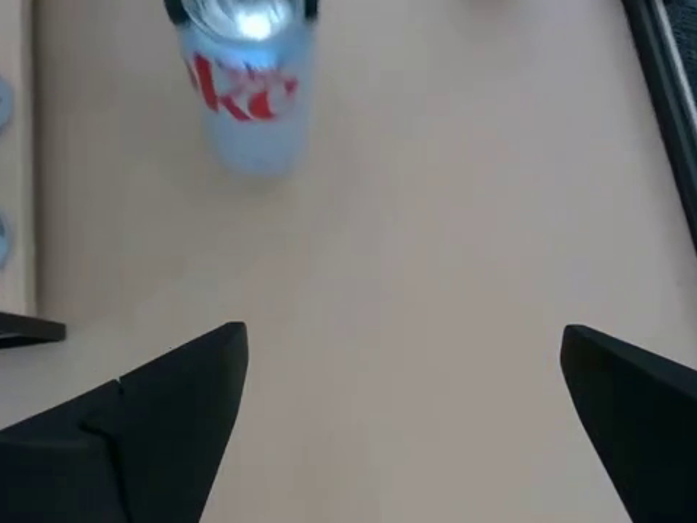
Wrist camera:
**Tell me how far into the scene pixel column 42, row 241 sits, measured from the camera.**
Pixel column 42, row 241 sits about 325 mm away.

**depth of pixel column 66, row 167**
It's 339 mm away.

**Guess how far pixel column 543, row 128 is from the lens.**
Approximately 388 mm.

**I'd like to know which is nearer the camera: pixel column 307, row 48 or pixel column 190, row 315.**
Should be pixel column 307, row 48.

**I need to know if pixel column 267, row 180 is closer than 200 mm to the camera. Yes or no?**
No

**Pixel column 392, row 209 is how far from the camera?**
Estimated at 356 mm.

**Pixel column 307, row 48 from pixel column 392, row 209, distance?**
About 153 mm, straight-line.

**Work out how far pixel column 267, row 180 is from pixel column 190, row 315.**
About 112 mm.

